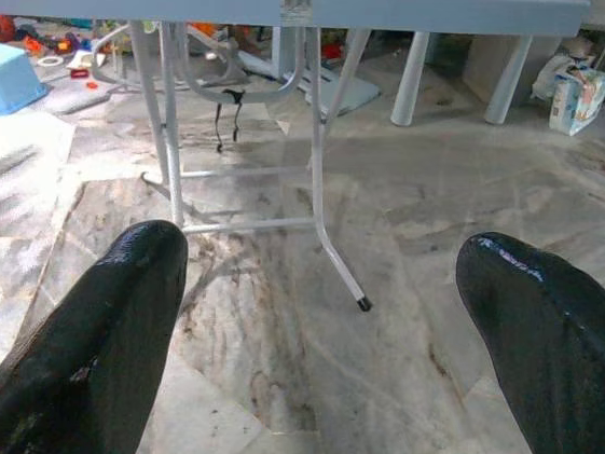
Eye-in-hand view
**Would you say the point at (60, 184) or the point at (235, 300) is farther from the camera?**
point at (60, 184)

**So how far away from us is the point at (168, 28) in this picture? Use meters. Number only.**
0.67

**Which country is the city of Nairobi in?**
Nairobi is in Kenya.

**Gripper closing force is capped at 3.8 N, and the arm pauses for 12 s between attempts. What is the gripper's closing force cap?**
The gripper's closing force is capped at 3.8 N.

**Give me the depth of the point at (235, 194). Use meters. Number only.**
1.30

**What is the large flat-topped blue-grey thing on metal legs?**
Table

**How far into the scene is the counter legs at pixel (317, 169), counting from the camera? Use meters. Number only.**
1.02

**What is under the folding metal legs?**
A marbled grey floor

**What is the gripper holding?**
Nothing

